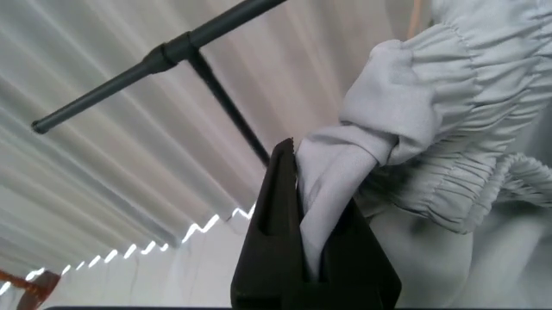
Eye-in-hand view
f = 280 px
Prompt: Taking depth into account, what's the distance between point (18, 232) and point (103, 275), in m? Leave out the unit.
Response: 0.6

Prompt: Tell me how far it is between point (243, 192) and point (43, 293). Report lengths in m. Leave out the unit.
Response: 2.0

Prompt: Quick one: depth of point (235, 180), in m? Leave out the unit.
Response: 1.6

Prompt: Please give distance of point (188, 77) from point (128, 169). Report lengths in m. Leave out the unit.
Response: 0.7

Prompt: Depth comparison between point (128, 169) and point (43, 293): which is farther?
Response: point (43, 293)

